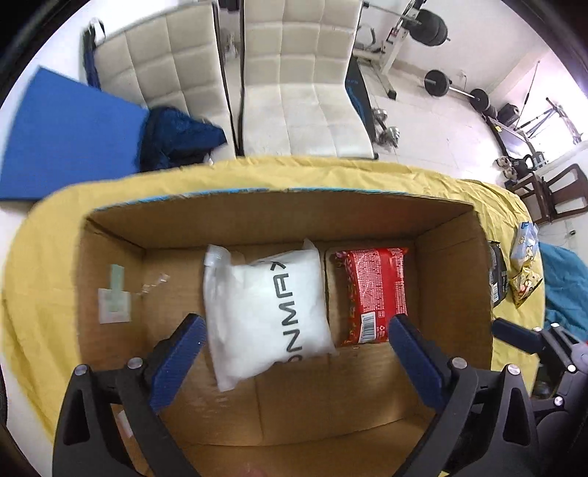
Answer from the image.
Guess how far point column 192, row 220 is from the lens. Roughly 154 mm
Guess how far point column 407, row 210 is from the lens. Roughly 167 mm
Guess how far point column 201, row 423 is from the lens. Roughly 176 mm
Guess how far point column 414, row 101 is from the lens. Roughly 1361 mm
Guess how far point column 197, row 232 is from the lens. Roughly 176 mm
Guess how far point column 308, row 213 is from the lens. Roughly 161 mm
